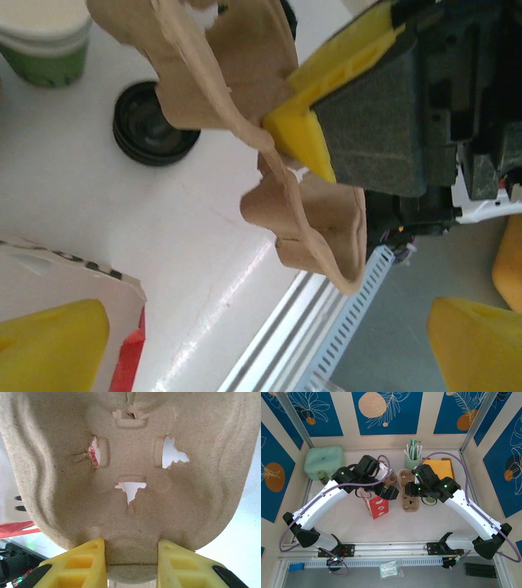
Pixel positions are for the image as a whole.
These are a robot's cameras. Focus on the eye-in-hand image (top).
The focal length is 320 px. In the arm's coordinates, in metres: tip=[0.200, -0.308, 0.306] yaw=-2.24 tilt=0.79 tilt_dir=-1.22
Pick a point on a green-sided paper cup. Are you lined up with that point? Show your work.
Green-sided paper cup: pixel (41, 45)
Spot straight below the gripper: (141, 276)
Offset right in the picture ≈ -0.098 m
Offset up in the picture ≈ 0.177 m
Picture right, in the arm's axes = (cos(yaw), sin(yaw)) = (cos(-2.24), sin(-2.24)) = (-0.620, -0.784)
Picture up, in the arm's axes = (-sin(yaw), cos(yaw)) = (0.784, -0.620)
Move = offset right × picture right + offset up × picture up = -0.098 × (-0.620, -0.784) + 0.177 × (0.784, -0.620) = (0.200, -0.033) m
Target = tip + move = (0.200, -0.308) + (0.200, -0.033) = (0.400, -0.341) m
Length of the move = √(0.200² + (-0.033)²) = 0.203 m
Lined up (within 0.02 m)? 0.203 ≥ 0.02, so no
